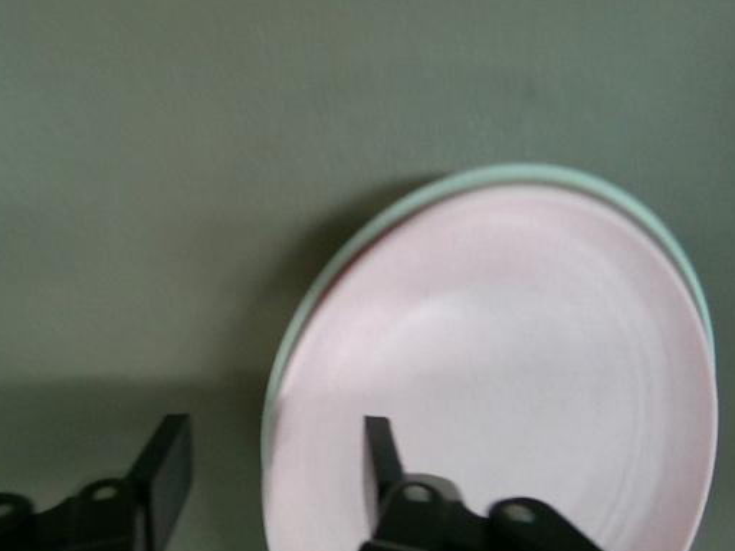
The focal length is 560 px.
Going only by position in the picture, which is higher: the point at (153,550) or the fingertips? the fingertips
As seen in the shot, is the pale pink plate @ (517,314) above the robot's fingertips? yes
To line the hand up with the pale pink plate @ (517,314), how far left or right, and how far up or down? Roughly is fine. right 90 millimetres and up 35 millimetres
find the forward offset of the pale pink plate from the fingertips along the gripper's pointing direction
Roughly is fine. 54 millimetres
